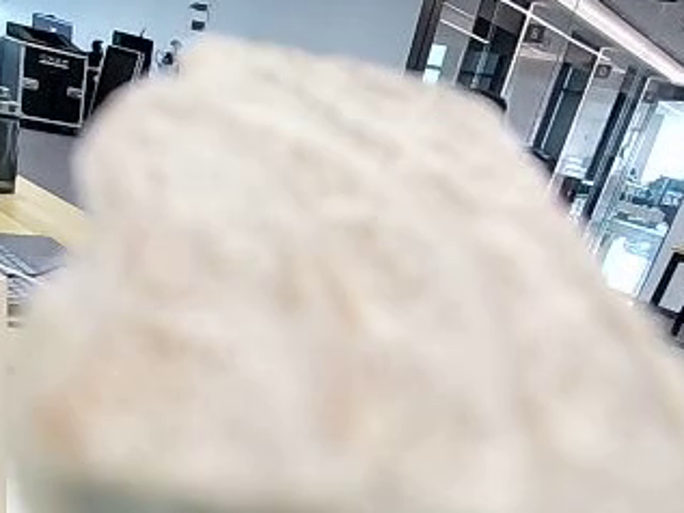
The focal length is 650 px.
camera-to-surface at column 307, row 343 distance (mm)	51
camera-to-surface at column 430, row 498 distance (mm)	45
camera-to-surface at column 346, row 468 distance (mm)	45
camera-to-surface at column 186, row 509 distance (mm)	42
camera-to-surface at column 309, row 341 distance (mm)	51
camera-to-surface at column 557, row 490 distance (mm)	47
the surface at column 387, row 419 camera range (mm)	48
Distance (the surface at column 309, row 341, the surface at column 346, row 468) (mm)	11
